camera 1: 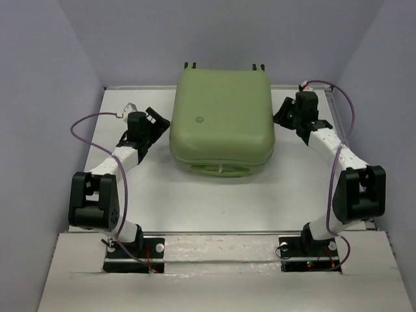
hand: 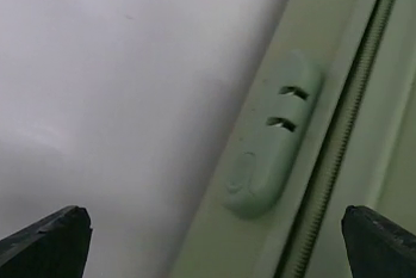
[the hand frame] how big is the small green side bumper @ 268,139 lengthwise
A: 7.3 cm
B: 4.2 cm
A

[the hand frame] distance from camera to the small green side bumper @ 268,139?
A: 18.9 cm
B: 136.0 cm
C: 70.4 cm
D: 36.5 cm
A

